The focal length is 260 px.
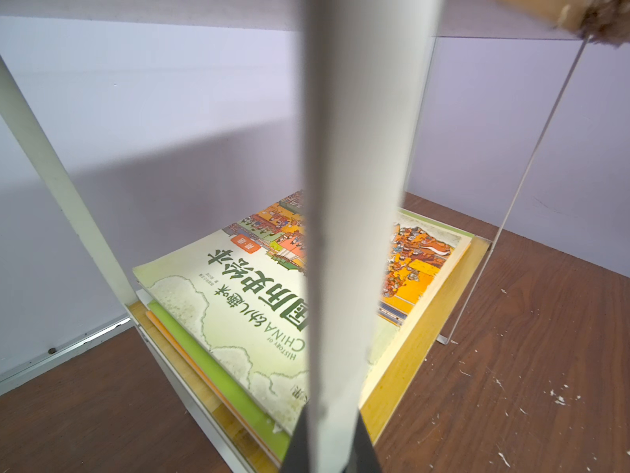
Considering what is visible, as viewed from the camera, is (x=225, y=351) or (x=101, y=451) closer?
(x=225, y=351)

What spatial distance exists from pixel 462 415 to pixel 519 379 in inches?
3.81

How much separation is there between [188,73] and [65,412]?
1.353 feet

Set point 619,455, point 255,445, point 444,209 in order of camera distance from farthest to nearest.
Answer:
point 444,209, point 619,455, point 255,445

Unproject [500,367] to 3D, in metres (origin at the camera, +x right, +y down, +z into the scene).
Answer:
(0.241, 0.159, 0.330)

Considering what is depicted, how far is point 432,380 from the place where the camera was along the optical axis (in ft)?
1.04

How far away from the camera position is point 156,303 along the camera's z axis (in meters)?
0.19

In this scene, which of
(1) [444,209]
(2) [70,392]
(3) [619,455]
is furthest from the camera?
(1) [444,209]

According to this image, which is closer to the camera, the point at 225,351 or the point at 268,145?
the point at 225,351

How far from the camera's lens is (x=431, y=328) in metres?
0.18

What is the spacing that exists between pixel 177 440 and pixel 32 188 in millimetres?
304

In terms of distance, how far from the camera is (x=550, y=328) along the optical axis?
1.233ft

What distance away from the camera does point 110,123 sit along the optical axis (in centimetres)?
32.8

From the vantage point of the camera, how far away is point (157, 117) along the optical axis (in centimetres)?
35.6

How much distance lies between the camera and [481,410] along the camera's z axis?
29.2 centimetres

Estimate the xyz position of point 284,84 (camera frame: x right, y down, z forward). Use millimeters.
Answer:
(-51, -239, 455)

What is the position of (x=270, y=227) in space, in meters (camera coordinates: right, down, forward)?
(-0.041, -0.007, 0.247)

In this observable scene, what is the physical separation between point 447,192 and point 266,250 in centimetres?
64.3

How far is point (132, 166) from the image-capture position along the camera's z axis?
358 millimetres

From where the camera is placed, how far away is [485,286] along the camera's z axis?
43.9 centimetres

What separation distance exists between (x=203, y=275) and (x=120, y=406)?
0.24 metres

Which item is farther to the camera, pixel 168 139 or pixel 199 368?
pixel 168 139

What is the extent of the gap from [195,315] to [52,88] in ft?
0.97
